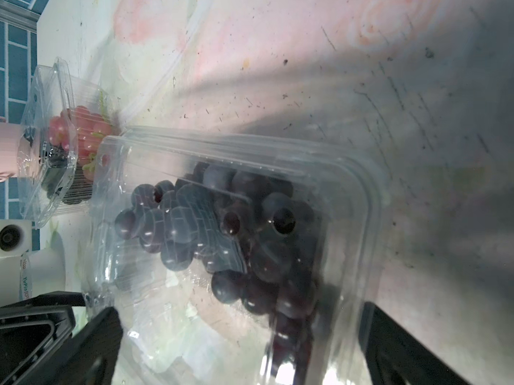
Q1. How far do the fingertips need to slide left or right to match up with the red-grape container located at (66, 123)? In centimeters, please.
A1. Roughly 17.6 cm to the left for the red-grape container located at (66, 123).

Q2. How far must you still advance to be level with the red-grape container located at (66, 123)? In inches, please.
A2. Something like 7.4 in.

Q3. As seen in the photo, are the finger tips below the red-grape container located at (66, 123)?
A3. Yes.

